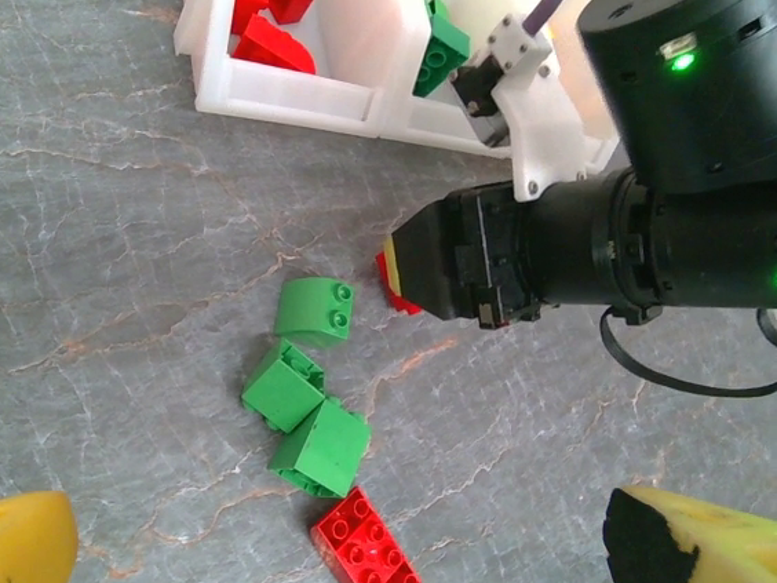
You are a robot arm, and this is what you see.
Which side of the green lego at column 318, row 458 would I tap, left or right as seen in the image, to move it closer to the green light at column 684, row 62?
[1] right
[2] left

2

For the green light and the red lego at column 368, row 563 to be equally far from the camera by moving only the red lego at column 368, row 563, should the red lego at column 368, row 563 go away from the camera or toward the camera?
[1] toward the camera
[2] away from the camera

1

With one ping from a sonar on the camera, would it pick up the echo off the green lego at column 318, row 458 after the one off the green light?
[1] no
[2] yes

2

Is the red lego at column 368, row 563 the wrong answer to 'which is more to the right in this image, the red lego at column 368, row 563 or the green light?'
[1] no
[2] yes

2

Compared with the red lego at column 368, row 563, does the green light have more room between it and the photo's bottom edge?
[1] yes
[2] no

1

